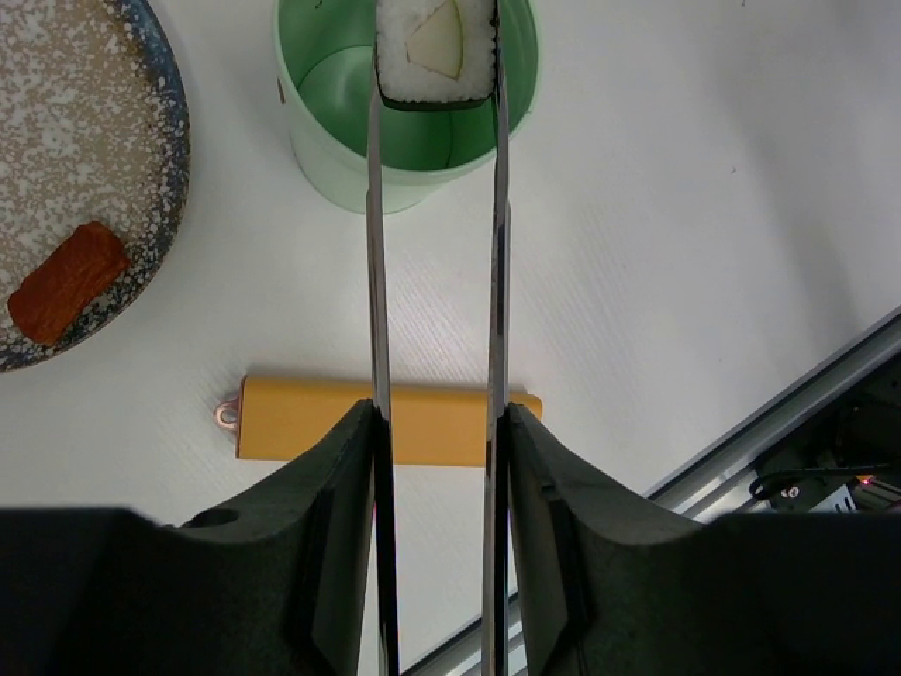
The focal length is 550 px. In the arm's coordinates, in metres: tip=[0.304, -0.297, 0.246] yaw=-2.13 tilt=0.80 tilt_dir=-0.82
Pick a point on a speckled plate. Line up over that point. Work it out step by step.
Speckled plate: at (127, 183)
Going straight down, the gripper lands at: (361, 336)
Gap right in the image ≈ -0.137 m
Gap up in the image ≈ 0.092 m
Image right, in the arm's axes = (cos(yaw), sin(yaw)) = (cos(-2.13), sin(-2.13)) = (-0.531, -0.848)
Image up, in the arm's axes = (-sin(yaw), cos(yaw)) = (0.848, -0.531)
Move = gap right * image right + gap up * image up = -0.137 * (-0.531, -0.848) + 0.092 * (0.848, -0.531) = (0.151, 0.067) m
New position = tip + move = (0.304, -0.297) + (0.151, 0.067) = (0.455, -0.230) m
Length of the move = sqrt(0.151^2 + 0.067^2) = 0.165 m
Already lined up (within 0.02 m)? 0.165 >= 0.02, so no
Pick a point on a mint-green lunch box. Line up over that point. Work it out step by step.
Mint-green lunch box: at (303, 127)
Going straight down, the gripper lands at: (361, 336)
Gap right in the image ≈ -0.037 m
Gap up in the image ≈ 0.098 m
Image right, in the arm's axes = (cos(yaw), sin(yaw)) = (cos(-2.13), sin(-2.13)) = (-0.531, -0.848)
Image up, in the arm's axes = (-sin(yaw), cos(yaw)) = (0.848, -0.531)
Move = gap right * image right + gap up * image up = -0.037 * (-0.531, -0.848) + 0.098 * (0.848, -0.531) = (0.103, -0.021) m
New position = tip + move = (0.304, -0.297) + (0.103, -0.021) = (0.407, -0.318) m
Length of the move = sqrt(0.103^2 + (-0.021)^2) = 0.105 m
Already lined up (within 0.02 m)? 0.105 >= 0.02, so no
